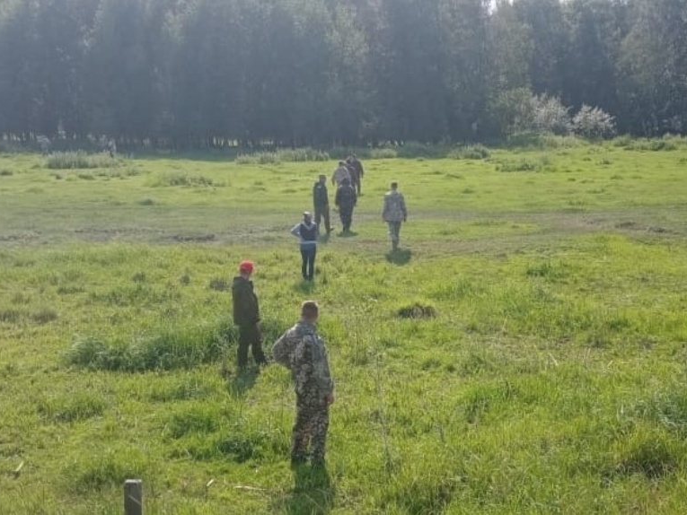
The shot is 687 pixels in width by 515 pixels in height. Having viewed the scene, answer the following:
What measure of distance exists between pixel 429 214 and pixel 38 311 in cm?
1563

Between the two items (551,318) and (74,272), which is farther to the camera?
(74,272)

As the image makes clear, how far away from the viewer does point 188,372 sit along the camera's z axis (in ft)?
36.7

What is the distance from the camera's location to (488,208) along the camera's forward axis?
95.1ft

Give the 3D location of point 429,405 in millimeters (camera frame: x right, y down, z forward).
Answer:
(963, 1663, 9633)

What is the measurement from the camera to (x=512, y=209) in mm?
28501

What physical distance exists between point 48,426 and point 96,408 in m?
0.63

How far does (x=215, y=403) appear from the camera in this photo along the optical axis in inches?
384

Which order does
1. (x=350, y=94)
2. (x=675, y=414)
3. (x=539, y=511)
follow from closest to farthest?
(x=539, y=511) → (x=675, y=414) → (x=350, y=94)

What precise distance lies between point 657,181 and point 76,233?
22.4 metres

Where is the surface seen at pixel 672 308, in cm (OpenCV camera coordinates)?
(532, 82, 1407)

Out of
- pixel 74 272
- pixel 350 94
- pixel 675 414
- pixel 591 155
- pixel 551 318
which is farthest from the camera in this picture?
pixel 350 94

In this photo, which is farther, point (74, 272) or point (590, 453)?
point (74, 272)

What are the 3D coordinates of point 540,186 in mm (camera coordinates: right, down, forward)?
(7795, -2832, 34271)

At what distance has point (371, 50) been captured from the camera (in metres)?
72.3

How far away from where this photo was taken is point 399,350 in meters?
12.1

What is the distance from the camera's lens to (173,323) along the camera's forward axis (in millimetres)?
12861

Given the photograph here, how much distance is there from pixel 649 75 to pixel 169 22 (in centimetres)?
4052

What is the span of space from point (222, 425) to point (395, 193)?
39.5 feet

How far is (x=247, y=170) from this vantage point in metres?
45.9

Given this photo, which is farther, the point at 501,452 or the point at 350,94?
the point at 350,94

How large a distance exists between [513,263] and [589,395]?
9493mm

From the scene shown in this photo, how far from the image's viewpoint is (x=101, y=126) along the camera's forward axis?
239ft
